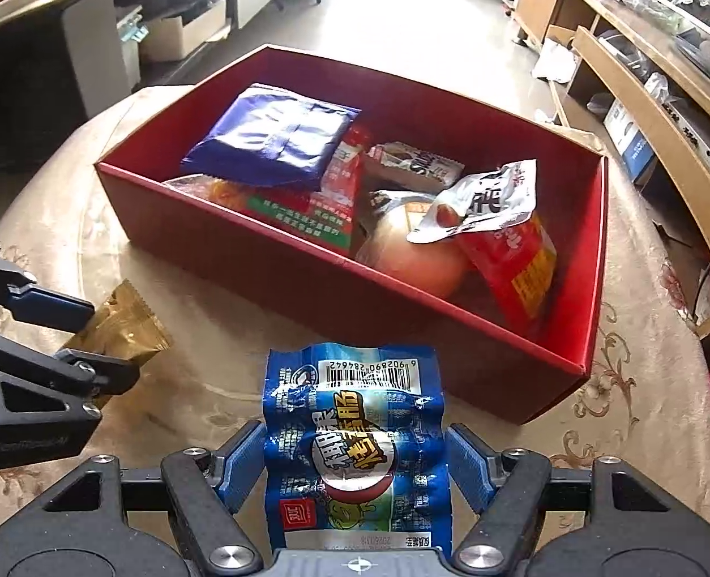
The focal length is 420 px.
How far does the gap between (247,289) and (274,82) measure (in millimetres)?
194

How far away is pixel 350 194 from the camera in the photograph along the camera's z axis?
24.2cm

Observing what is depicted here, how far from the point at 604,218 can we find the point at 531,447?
13.5 centimetres

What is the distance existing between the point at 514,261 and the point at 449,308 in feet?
0.250

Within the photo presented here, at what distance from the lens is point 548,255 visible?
0.238 meters

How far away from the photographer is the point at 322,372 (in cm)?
14.0

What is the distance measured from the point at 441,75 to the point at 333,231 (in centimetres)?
106.9

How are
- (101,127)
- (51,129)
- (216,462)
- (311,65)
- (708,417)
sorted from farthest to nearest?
(51,129) > (101,127) > (311,65) > (708,417) > (216,462)

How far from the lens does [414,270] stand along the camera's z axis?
0.217m

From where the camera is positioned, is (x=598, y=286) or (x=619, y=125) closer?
(x=598, y=286)

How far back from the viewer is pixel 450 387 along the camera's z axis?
8.23 inches

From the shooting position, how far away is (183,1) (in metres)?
0.759

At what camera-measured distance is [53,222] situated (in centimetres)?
27.1

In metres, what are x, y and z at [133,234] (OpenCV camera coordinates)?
(-0.144, -0.039, 0.248)

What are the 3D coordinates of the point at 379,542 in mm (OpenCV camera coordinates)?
(8, 78, 114)

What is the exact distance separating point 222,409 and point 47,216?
232 millimetres

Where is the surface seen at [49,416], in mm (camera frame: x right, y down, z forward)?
(-89, 34, 94)

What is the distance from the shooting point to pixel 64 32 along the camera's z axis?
351 mm

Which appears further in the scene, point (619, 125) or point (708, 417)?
point (619, 125)

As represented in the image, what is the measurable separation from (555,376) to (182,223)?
0.639 feet

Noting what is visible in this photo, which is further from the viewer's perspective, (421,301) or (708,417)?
(708,417)

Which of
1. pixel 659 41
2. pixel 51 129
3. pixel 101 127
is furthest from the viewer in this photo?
pixel 659 41

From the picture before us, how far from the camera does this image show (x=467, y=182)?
0.238 meters
